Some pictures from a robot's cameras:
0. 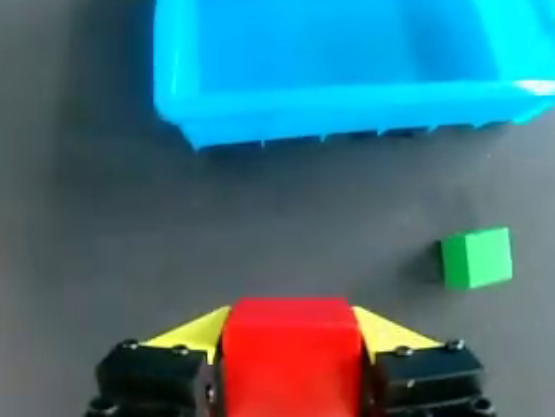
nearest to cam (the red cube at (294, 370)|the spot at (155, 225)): The red cube at (294, 370).
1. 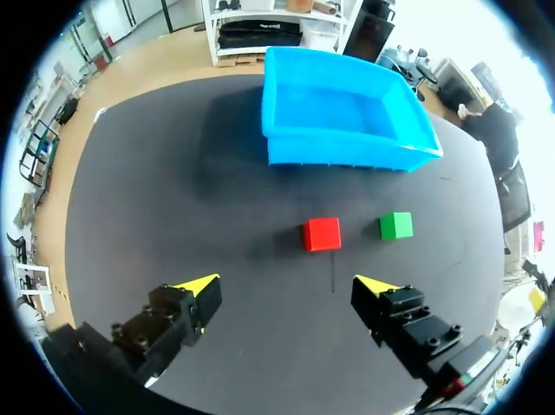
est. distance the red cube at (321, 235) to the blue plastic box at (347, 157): 10 cm.
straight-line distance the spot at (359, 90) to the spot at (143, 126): 37 cm.
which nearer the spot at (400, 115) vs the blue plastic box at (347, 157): The blue plastic box at (347, 157).
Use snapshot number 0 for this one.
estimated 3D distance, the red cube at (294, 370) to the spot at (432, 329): 15 cm.
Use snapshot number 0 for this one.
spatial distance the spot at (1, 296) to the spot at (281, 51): 24 cm.
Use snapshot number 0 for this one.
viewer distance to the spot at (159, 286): 21 cm.
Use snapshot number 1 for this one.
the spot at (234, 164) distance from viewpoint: 21 cm.
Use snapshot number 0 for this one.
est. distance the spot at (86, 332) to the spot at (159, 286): 6 cm.
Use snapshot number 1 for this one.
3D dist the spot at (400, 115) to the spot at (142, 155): 41 cm.
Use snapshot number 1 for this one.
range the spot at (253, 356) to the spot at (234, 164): 23 cm.
